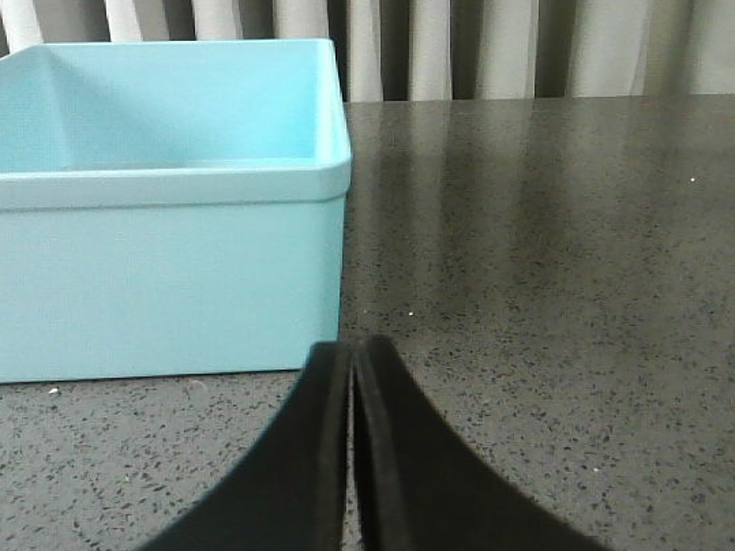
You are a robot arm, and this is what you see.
### Would the gripper still be short of the blue box at (137,198) after advancing 30 centimetres in the direction it points? Answer yes or no.
No.

### Compute the lateral displacement of the blue box at (137,198) from the center of the fingertips. Use centimeters.
Left: 8.4 centimetres.

